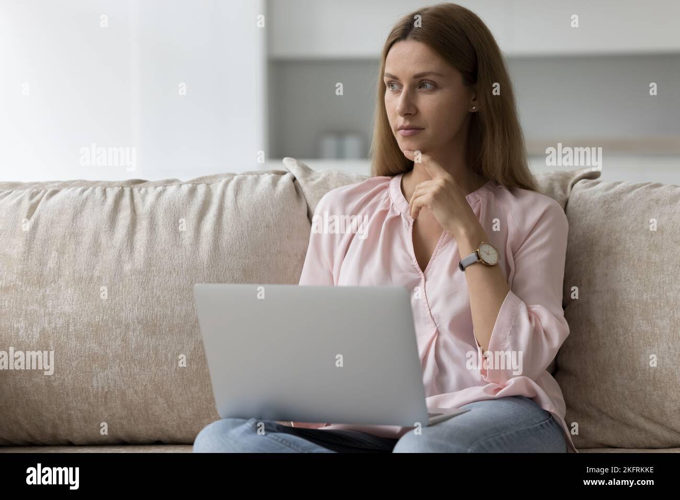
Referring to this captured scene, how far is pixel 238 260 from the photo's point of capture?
1.57 meters

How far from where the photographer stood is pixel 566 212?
62.6 inches

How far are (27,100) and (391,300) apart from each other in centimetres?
362

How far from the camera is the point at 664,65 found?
4.04 m

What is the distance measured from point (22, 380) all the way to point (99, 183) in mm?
491

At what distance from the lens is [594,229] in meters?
1.53

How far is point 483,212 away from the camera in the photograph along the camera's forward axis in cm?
150

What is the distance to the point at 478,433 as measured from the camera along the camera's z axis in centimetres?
107

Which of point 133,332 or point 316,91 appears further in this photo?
point 316,91

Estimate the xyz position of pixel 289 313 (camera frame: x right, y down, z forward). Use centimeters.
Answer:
(-7, 9, 102)

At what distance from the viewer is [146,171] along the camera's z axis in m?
3.94

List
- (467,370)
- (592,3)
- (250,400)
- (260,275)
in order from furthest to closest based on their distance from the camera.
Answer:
(592,3) > (260,275) > (467,370) > (250,400)

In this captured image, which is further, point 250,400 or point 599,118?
point 599,118

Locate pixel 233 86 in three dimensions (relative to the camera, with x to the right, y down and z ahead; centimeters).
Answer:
(-57, -87, 388)

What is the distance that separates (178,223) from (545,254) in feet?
2.57

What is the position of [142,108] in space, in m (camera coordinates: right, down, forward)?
(-1.07, -0.76, 3.94)

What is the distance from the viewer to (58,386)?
1.50 metres

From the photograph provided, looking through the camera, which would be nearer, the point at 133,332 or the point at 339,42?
the point at 133,332

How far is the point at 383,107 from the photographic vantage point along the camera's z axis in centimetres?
164

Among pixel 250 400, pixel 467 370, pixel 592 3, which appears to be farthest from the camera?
pixel 592 3

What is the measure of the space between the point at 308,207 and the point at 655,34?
2908 millimetres

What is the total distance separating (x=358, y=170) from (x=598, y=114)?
145 centimetres

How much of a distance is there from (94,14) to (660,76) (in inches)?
123
